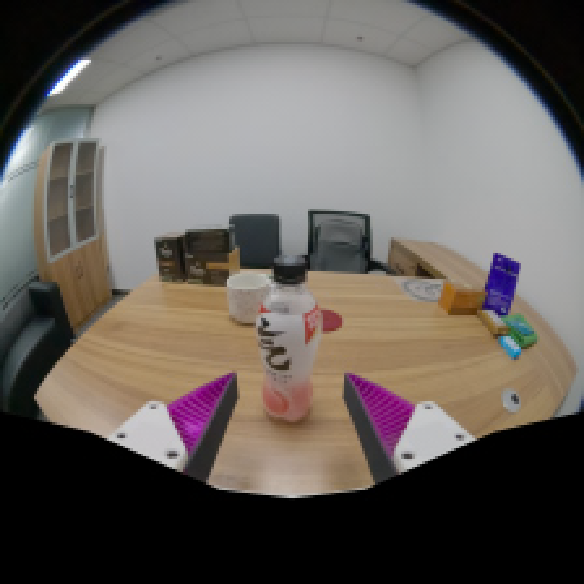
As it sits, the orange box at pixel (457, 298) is 3.1 inches tall.
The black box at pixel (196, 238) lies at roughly 23.5 inches from the camera.
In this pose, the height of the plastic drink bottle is 8.2 inches.
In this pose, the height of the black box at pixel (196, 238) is 6.6 inches.
